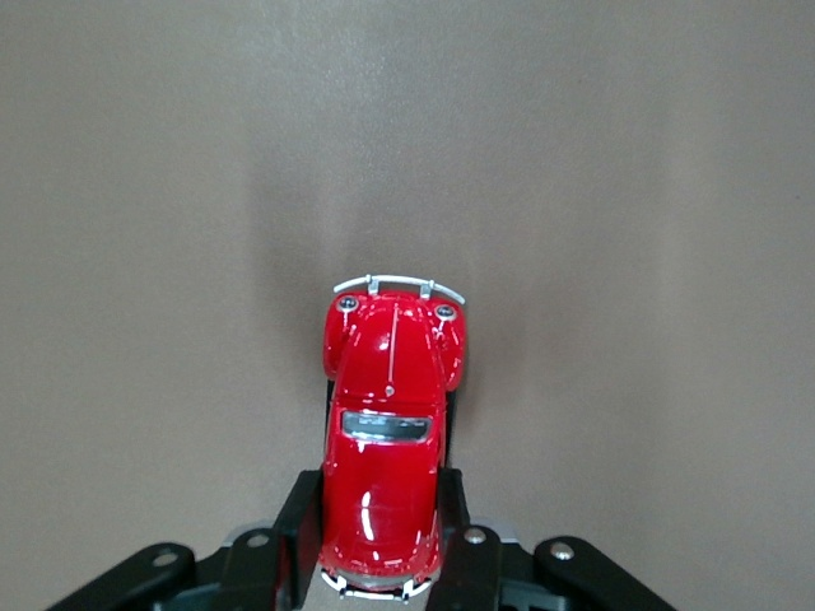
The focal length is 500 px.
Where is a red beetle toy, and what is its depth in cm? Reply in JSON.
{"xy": [395, 340], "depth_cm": 13.9}
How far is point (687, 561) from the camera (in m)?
0.181
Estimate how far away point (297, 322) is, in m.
0.169
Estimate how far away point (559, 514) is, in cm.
17.9
